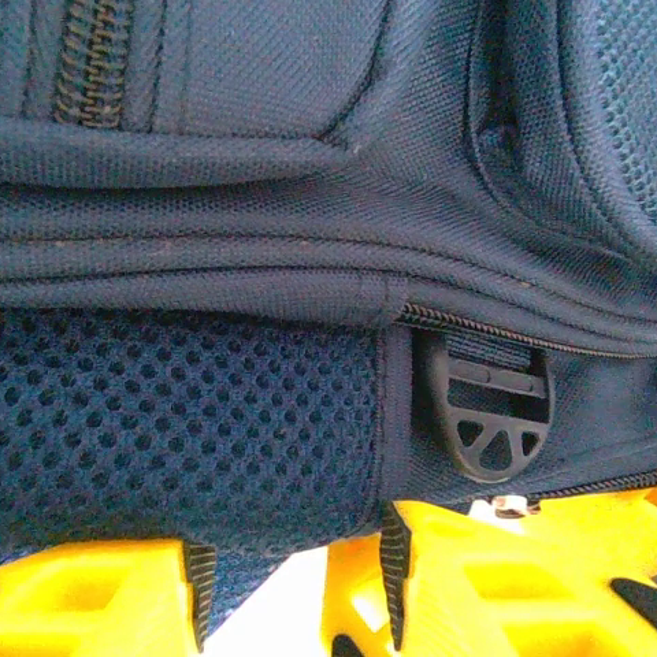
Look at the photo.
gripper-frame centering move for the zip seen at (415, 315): right: 2.0 cm; up: 3.4 cm
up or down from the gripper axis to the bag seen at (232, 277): up
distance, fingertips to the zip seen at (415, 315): 4.2 cm
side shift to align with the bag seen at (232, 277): left: 1.0 cm
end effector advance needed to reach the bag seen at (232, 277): 0.6 cm
